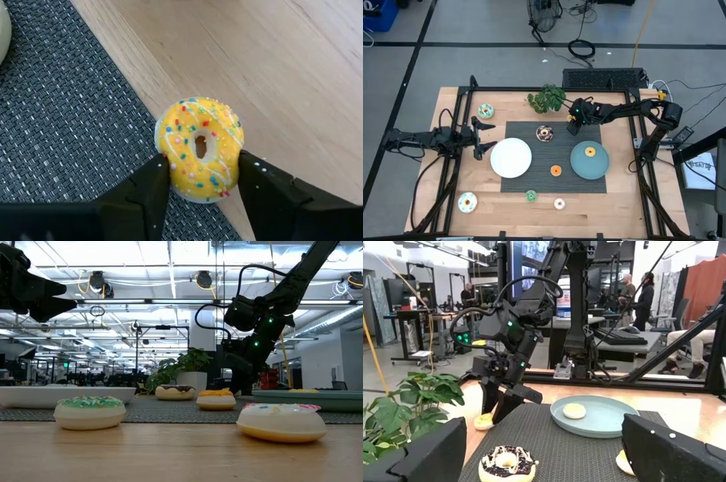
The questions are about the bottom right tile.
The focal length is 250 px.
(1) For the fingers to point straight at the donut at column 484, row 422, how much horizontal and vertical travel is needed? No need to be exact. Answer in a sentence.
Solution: In the plane perpendicular to the gripper's axis, the tool must move to align with the donut at column 484, row 422 by 9 centimetres left and 20 centimetres down.
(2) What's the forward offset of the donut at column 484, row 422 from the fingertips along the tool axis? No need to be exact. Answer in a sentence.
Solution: The axial distance from the jaws to the donut at column 484, row 422 is 35 centimetres.
